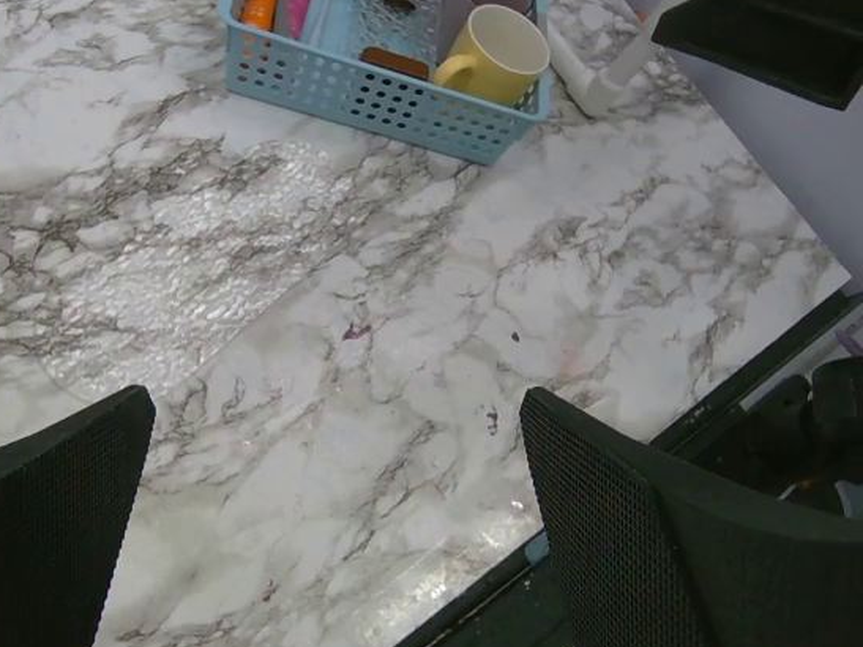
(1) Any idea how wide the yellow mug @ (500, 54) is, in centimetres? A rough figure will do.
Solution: roughly 8 centimetres
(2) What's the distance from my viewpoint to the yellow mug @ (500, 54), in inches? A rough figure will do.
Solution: 22 inches or so.
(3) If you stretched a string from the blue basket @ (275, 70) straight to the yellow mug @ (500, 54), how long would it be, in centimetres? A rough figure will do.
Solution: Best guess: 20 centimetres.
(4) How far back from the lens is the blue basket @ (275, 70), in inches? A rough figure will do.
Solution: Depth: 21 inches.
